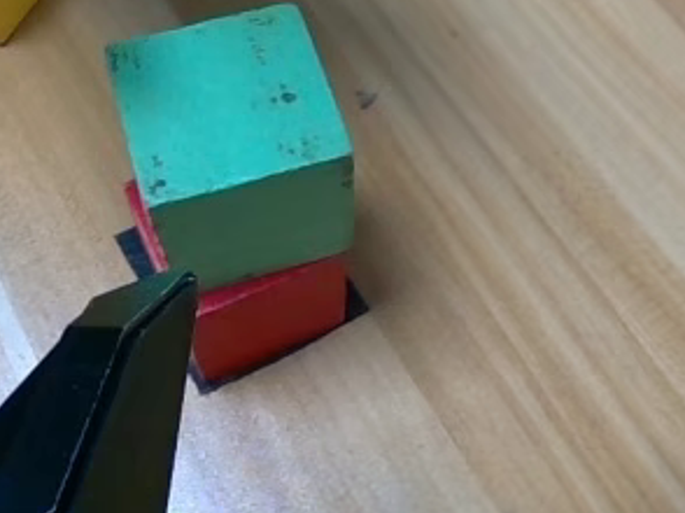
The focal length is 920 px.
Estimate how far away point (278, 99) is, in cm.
18.6
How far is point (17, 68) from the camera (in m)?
0.283
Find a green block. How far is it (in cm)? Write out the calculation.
Location: (238, 141)
Endpoints: (208, 22), (272, 271)
Size in the image = √((272 − 208)² + (271 − 22)²) = 257 px
True size ≈ 5.5 cm
Depth = focal length × true size / size in the image = 920 × 5.5 / 257 = 19.7 cm
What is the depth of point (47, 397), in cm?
9.1
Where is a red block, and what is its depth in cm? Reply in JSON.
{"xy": [255, 320], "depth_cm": 22.3}
